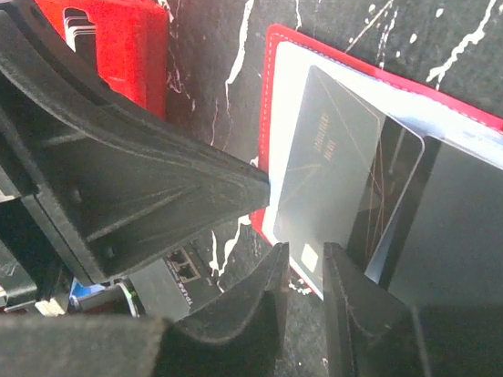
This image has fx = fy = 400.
Q: Which side would I find the bright red bin @ column 106, row 22 on relative to my fingers, left or right?
A: left
Q: Would the hand remain short of the bright red bin @ column 106, row 22 following a 6.6 cm forward move along its axis?
A: yep
Q: How far apart are the jaw tips and the gold chip @ column 310, row 257, in cm? No need to be exact.
A: approx. 2 cm
